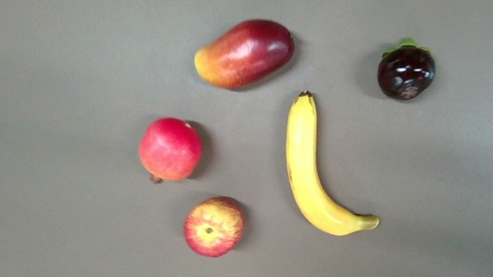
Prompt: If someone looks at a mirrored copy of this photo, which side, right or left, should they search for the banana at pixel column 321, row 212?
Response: Left.

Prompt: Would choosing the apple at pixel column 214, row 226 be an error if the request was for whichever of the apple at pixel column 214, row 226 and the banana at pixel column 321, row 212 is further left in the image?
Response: No.

